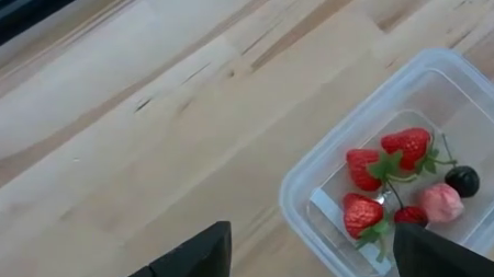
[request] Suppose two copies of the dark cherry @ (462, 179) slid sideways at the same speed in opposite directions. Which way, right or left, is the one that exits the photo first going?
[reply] right
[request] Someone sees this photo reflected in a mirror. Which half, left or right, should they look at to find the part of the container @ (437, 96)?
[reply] left
